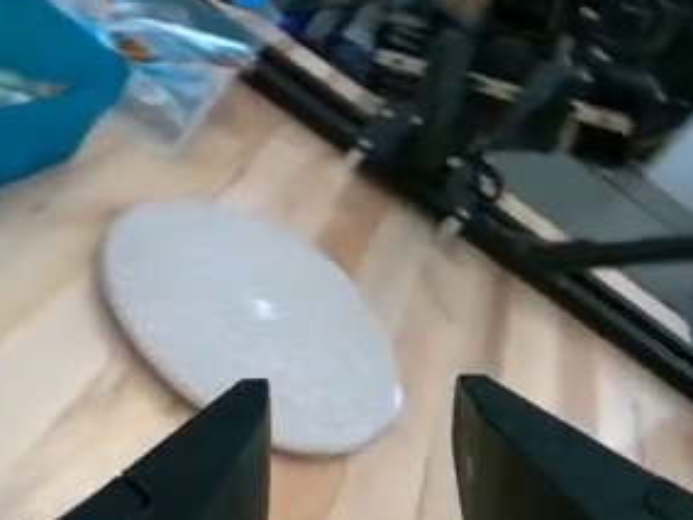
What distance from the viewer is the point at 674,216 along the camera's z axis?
3873mm

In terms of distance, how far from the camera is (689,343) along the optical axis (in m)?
0.818

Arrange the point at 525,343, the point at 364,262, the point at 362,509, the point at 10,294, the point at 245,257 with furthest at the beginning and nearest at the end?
1. the point at 525,343
2. the point at 364,262
3. the point at 245,257
4. the point at 362,509
5. the point at 10,294

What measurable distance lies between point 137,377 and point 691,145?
3807 mm

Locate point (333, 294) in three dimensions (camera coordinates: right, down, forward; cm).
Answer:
(-1.0, 2.3, 52.6)

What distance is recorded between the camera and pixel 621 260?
0.726 meters

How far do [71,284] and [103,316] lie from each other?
24mm

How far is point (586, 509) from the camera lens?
6.9 centimetres

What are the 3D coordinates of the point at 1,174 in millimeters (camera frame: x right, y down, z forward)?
(-186, -46, 414)

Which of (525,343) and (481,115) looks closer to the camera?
(481,115)

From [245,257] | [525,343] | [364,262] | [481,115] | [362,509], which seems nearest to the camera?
[362,509]

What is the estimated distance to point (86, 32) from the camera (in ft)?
1.546

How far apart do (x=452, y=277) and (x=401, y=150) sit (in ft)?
0.468

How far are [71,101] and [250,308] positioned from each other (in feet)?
0.502

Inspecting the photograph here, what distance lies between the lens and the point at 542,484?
0.076 m

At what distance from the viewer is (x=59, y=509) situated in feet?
1.008

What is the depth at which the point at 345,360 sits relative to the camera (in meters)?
0.480

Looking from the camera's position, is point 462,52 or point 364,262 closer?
point 462,52

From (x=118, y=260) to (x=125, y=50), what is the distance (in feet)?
0.717

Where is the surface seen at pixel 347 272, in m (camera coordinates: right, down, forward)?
(0.000, 0.009, 0.575)

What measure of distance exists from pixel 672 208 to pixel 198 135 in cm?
366.7

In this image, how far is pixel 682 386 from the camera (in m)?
0.758
